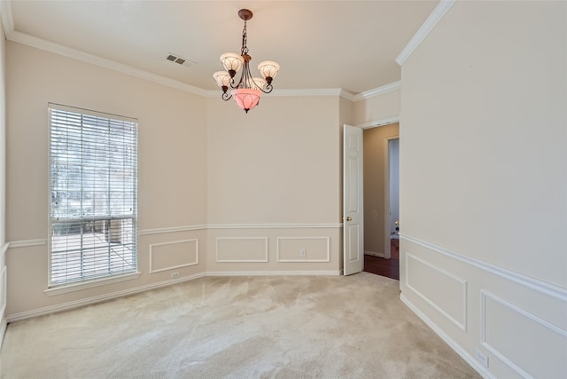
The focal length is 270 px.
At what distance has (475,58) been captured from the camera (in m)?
2.11

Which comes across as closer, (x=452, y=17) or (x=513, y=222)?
(x=513, y=222)

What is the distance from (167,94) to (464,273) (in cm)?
424

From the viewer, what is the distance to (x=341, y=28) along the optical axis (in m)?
2.81

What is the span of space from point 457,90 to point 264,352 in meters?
2.78

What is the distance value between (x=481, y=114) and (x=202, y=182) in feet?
12.2

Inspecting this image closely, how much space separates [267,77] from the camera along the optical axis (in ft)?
8.04

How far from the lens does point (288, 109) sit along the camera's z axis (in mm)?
4504

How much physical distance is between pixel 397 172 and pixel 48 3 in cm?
741

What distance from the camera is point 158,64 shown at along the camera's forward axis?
357cm

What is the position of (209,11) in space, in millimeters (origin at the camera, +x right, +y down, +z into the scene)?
(-694, -1670, 2537)

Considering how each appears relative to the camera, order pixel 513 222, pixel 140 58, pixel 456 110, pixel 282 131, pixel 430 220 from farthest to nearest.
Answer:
pixel 282 131 → pixel 140 58 → pixel 430 220 → pixel 456 110 → pixel 513 222

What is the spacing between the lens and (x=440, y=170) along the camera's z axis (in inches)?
101

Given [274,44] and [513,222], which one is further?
[274,44]

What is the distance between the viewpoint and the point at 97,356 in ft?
7.41

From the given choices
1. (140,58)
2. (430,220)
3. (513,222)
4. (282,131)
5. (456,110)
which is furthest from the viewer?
(282,131)

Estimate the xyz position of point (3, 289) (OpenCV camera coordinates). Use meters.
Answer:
(-2.76, 0.99, 2.67)

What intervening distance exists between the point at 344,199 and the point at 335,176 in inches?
16.1

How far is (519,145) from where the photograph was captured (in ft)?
5.57

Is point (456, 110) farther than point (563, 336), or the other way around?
point (456, 110)

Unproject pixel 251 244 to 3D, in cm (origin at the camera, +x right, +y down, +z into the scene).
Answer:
(-54, 91, 448)

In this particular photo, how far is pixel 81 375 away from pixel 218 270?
2466mm

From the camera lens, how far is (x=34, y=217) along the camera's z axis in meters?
2.96
